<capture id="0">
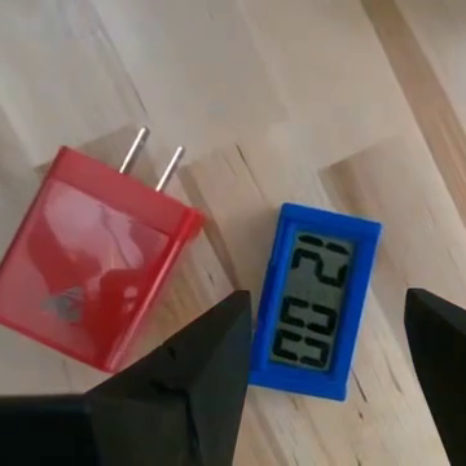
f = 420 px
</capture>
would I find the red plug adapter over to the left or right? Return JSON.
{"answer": "left"}
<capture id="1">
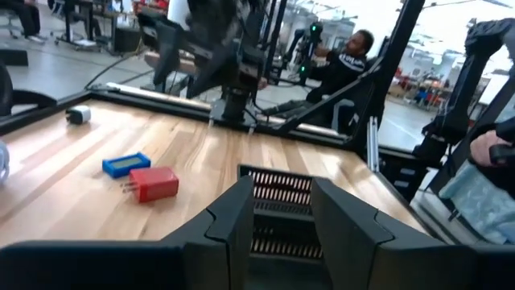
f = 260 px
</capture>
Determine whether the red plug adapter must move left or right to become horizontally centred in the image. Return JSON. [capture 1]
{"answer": "right"}
